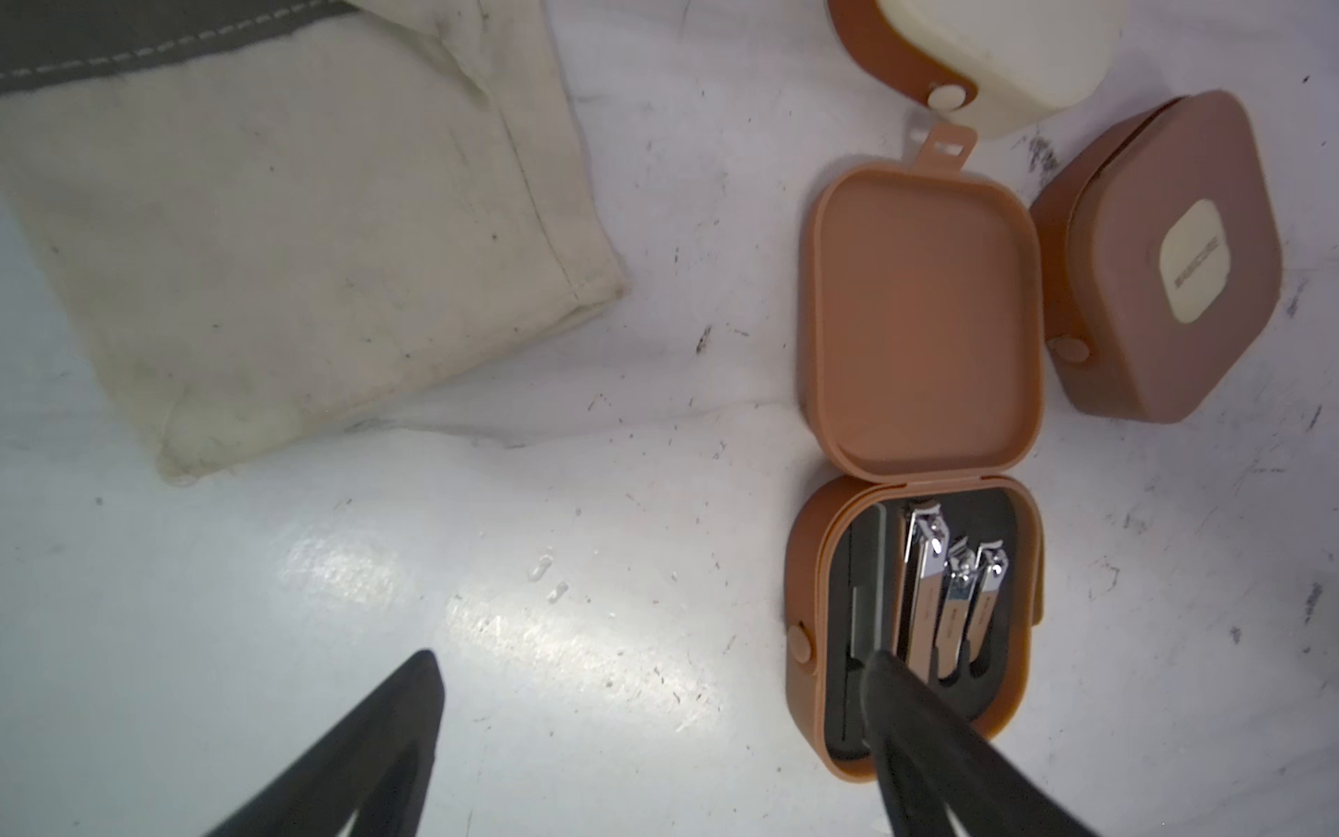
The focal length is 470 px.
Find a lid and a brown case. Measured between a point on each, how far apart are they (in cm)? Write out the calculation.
Lid: at (923, 263), depth ≈ 18.2 cm
Brown case: at (1155, 216), depth ≈ 18.3 cm
Offset across the image ≈ 9.3 cm
Depth offset = 18.3 - 18.2 = 0.1 cm
Distance = sqrt(offset across the image^2 + depth offset^2) = sqrt(9.3^2 + 0.1^2) = 9.3 cm
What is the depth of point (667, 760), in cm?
17.4
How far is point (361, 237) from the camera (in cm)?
12.6
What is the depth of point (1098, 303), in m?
0.18
